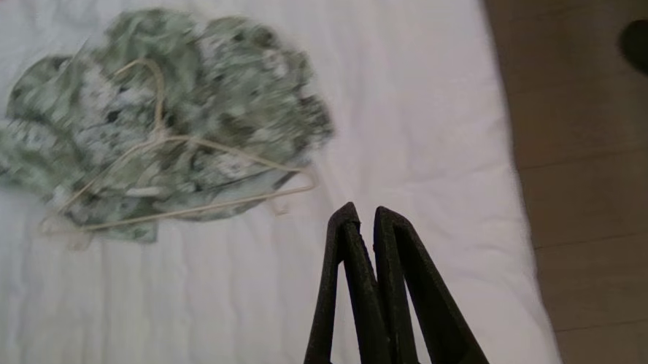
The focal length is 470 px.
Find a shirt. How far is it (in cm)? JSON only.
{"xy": [194, 100], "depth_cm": 62.6}
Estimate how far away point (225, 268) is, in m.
0.63
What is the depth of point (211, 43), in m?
0.61
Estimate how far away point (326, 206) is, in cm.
61.7
